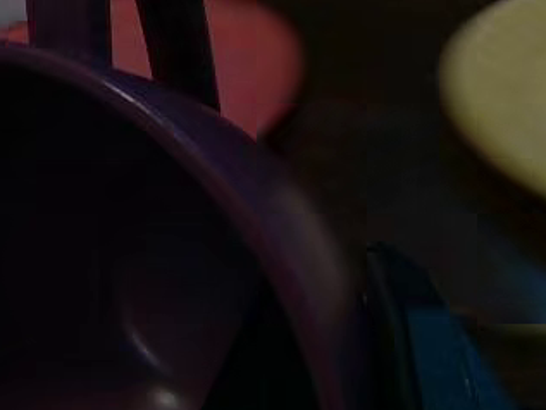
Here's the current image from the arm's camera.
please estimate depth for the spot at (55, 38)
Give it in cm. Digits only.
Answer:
7.9
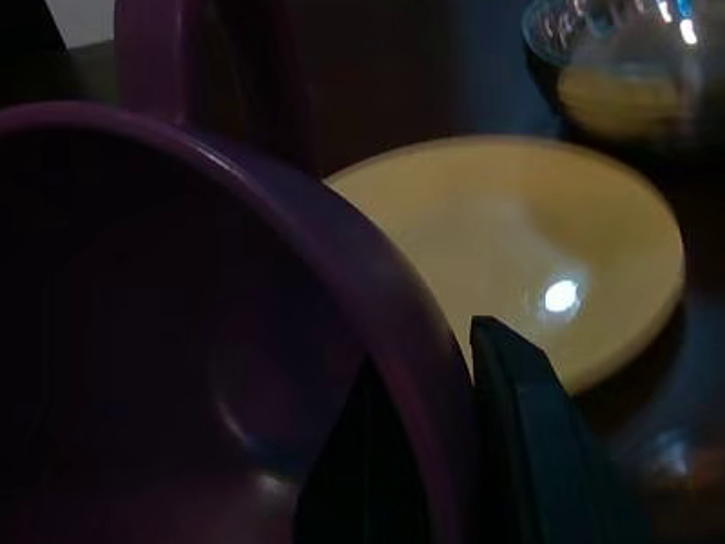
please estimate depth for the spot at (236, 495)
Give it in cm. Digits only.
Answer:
13.6
